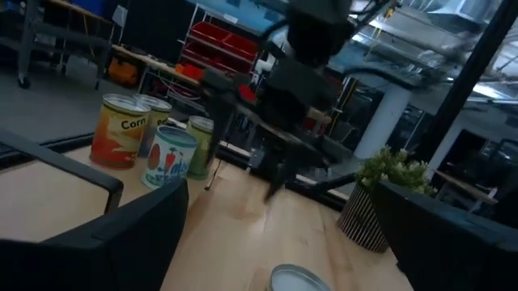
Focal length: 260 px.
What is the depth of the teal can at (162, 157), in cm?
38.0
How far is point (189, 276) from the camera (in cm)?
32.6
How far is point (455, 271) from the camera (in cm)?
6.9
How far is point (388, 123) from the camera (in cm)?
465.9
